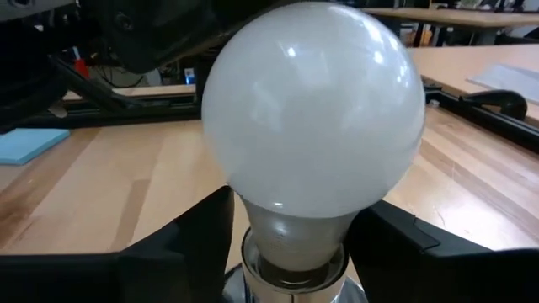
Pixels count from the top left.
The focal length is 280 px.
**Question:** What's the depth to the lightbulb located at (x=313, y=110)? (Unit: m) Roughly is fine.
**Answer:** 0.05

**Question:** Robot, how far up or down in your own frame do you need to shift to line up with the lightbulb located at (x=313, y=110)? (Unit: m) Roughly is fine.
**Answer:** up 0.04

